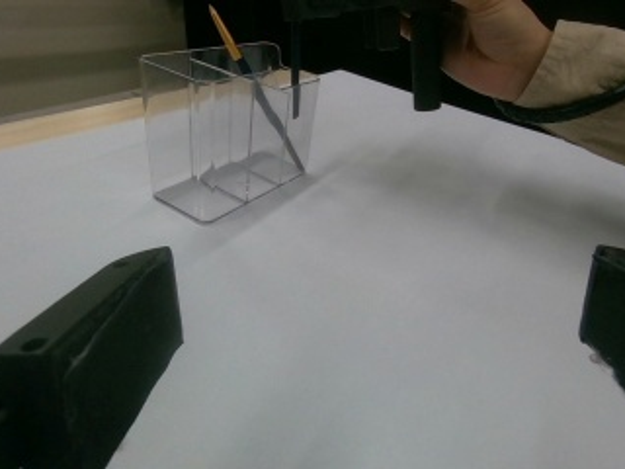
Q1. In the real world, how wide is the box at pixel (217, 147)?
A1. 12.9 cm

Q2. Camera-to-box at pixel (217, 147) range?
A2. 27.6 cm

